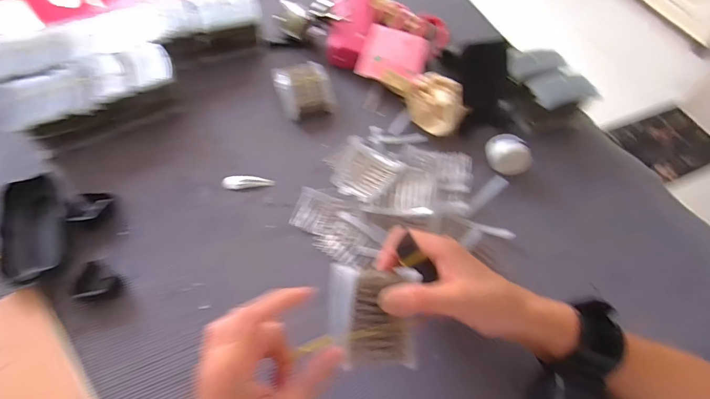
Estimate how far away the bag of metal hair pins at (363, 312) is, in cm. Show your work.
Opposite edges: (373, 268), (373, 365)
True size ≈ 6.8 cm
Size in the image = 365 − 268 = 97 px
Focal length ≈ 380 px
Depth = focal length × true size ÷ size in the image = 380 × 6.8 ÷ 97 = 26.6 cm
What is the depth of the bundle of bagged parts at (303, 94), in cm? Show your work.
Opposite edges: (277, 95), (331, 82)
True size ≈ 6.6 cm
Size in the image = √((331 − 277)² + (95 − 82)²) = 56 px
Depth = focal length × true size ÷ size in the image = 380 × 6.6 ÷ 56 = 44.8 cm
